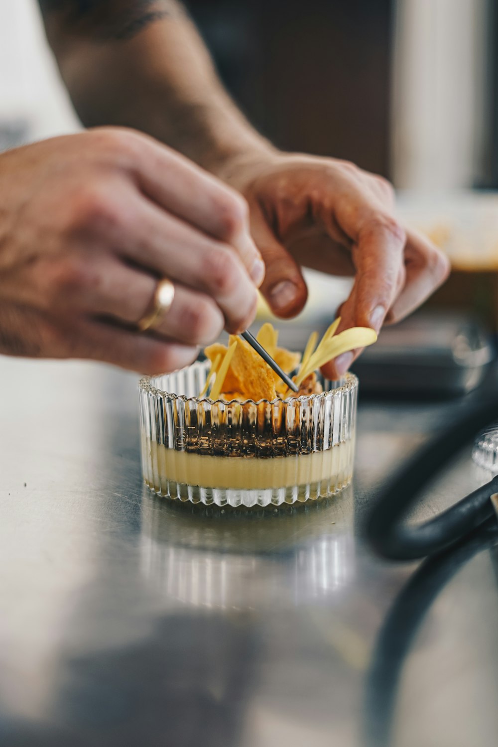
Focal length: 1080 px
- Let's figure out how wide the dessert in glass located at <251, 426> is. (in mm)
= 93
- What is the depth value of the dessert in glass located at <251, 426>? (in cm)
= 45.7
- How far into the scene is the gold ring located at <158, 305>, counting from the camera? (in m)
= 0.382
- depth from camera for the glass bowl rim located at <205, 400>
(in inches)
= 18.2
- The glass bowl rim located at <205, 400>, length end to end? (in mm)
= 97
